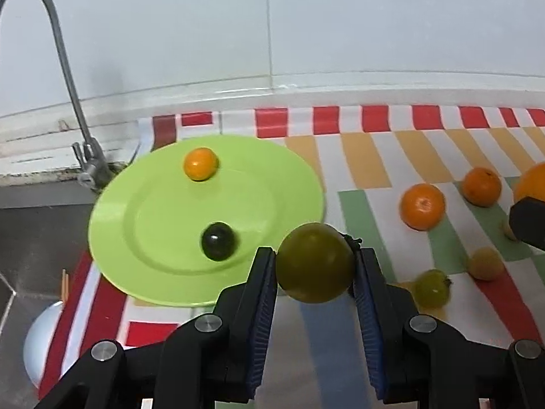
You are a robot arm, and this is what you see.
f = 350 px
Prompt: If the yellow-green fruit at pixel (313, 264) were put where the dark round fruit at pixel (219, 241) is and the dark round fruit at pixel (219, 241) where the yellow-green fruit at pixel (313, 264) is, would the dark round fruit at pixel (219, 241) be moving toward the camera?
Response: yes

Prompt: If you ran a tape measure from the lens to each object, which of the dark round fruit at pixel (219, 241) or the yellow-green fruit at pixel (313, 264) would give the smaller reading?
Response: the yellow-green fruit

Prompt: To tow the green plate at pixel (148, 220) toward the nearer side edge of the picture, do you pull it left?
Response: yes

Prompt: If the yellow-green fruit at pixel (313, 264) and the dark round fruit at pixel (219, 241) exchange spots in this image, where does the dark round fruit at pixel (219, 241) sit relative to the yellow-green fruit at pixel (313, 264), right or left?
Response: right

